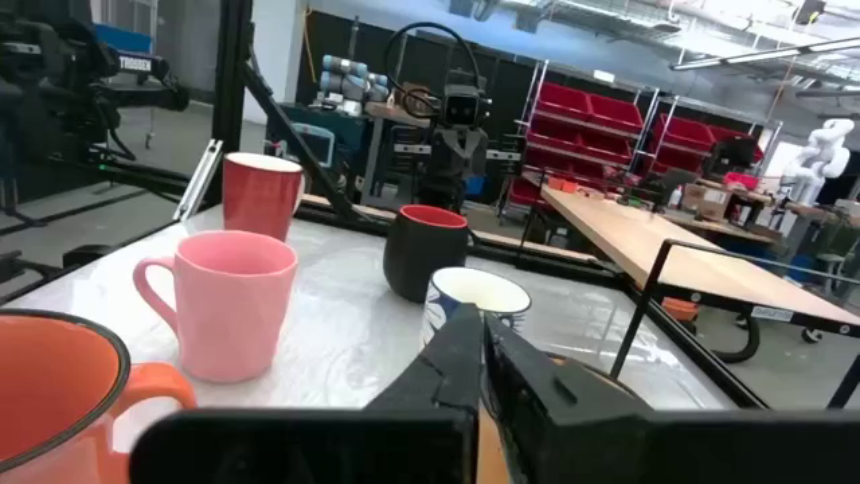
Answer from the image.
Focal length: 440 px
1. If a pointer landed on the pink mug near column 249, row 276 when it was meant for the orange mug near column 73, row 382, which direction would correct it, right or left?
left
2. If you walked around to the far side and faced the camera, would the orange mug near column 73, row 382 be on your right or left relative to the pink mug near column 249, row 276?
right
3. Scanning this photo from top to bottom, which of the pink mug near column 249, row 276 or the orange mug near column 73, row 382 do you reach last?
the orange mug
